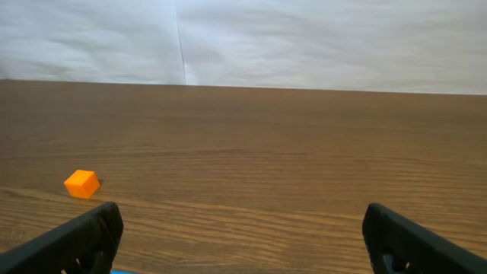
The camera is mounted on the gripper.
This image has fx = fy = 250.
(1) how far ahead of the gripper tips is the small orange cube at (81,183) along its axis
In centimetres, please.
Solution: 17.9 centimetres
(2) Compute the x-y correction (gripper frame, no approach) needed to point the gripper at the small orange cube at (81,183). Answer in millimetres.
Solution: 213 millimetres to the left, 130 millimetres down
